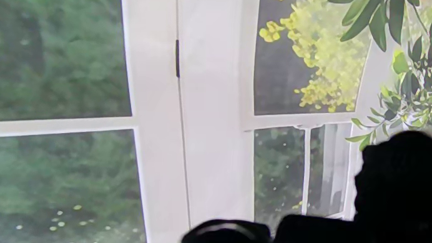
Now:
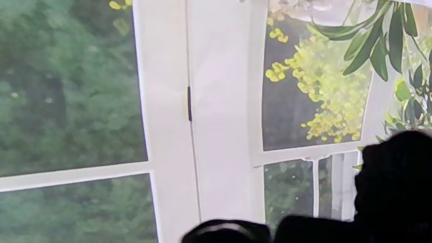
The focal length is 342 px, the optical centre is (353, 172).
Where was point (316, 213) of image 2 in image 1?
[306, 183]
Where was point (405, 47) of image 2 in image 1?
[406, 17]
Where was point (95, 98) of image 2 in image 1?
[76, 44]
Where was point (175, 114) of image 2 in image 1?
[162, 68]
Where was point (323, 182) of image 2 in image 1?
[315, 152]
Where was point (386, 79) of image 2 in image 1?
[384, 49]
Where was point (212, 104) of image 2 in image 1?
[202, 61]
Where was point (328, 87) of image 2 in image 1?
[324, 53]
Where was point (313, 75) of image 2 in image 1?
[309, 38]
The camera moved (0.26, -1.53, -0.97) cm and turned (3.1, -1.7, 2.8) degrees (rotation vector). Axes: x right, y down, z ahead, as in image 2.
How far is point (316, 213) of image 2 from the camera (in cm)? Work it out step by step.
Same point in image 1: (306, 183)
Lens distortion: small
Without the rotation = (306, 183) rotated by (-3.1, 1.7, -2.8) degrees = (317, 204)
Disparity in y = 204 - 213 = -9 px, too small to triangulate
Depth by eye ≈ 56.4 cm
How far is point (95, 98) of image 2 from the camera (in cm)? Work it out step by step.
Same point in image 1: (76, 44)
Lens distortion: small
Without the rotation = (76, 44) rotated by (-3.1, 1.7, -2.8) degrees = (92, 80)
Disparity in y = 80 - 98 = -18 px
Pixels from centre = 80 - 172 = -92 px
Depth = (focal length · move down - pixels from centre · move ahead) / disparity = (342 · (-1.53) - (-92) · (-0.97)) / (-18) = (-523.26 - 89.24) / (-18) = -612.5 / (-18) = 34.0 cm
